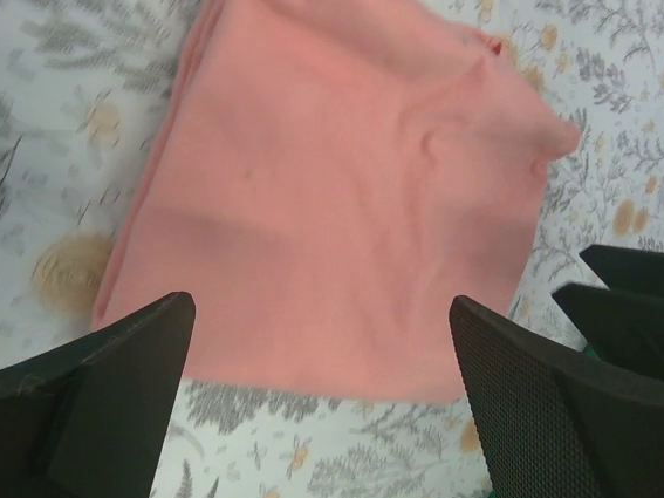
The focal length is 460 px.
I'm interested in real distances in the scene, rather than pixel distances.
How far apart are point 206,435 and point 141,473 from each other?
0.544 ft

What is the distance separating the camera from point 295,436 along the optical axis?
30.2 cm

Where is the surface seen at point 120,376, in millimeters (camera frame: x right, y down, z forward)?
(-45, 27, 97)

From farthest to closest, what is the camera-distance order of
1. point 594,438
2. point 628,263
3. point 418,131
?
point 628,263 → point 418,131 → point 594,438

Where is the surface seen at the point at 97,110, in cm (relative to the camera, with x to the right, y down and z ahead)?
(-9.9, -5.8, 19.0)

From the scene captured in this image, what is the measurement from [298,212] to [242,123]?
5.1 cm

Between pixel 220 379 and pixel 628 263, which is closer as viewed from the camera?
pixel 220 379

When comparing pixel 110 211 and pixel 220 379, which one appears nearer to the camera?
pixel 110 211

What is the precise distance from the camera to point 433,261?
275 mm

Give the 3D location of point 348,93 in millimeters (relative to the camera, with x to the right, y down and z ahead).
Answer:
(8, -76, 224)

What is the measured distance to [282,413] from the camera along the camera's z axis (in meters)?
0.291

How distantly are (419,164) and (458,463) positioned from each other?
30.3 centimetres

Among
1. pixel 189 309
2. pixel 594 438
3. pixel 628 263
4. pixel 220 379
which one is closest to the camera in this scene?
pixel 594 438

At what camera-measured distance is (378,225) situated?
9.90 inches

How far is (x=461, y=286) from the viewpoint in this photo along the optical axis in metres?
0.292

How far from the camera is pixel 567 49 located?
13.88 inches

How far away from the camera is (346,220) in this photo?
0.794 feet

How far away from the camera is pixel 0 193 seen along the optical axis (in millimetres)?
179

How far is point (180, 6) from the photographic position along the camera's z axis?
0.649 ft

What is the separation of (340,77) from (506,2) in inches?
6.42

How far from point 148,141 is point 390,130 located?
121mm

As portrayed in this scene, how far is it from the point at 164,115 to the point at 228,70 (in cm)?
3.8

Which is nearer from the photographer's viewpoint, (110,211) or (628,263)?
(110,211)
